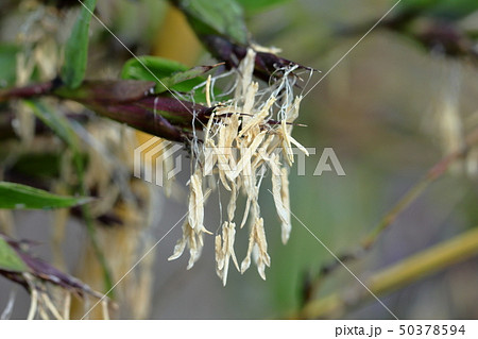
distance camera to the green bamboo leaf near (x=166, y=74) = 15.6cm
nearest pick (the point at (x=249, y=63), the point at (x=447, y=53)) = the point at (x=249, y=63)
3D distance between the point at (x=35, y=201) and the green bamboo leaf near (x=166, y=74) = 2.8cm
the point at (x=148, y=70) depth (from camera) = 15.5cm
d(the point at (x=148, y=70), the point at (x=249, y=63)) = 1.6cm
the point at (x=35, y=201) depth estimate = 15.5cm
